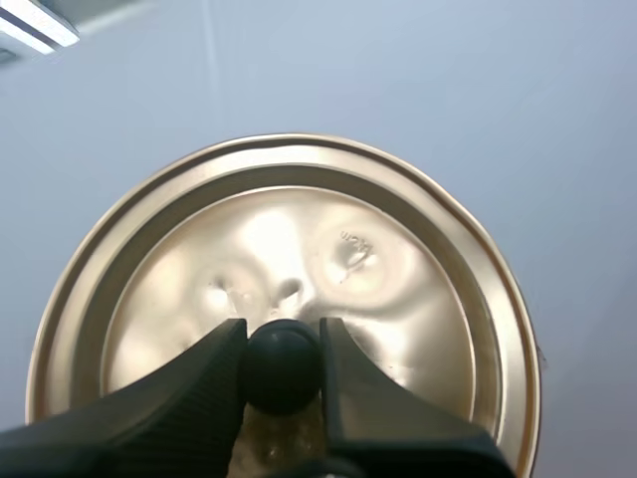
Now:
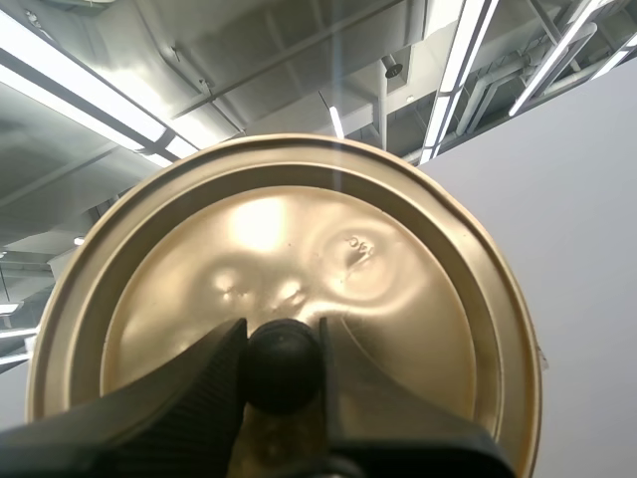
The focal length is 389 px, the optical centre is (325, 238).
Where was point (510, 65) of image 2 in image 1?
out of view
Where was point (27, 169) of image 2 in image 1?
out of view
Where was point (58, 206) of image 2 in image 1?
out of view
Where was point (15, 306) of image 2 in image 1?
out of view
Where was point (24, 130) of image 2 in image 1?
out of view
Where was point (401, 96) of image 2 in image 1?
out of view
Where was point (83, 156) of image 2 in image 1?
out of view
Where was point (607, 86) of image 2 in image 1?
out of view
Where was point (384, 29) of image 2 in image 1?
out of view
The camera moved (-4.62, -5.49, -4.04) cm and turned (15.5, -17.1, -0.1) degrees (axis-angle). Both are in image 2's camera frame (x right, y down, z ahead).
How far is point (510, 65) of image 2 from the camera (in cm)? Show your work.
Match in image 1: out of view, so can't triangulate
Depth ≈ 285.9 cm
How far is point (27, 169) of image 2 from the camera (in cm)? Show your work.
Match in image 1: out of view, so can't triangulate
Depth ≈ 204.4 cm
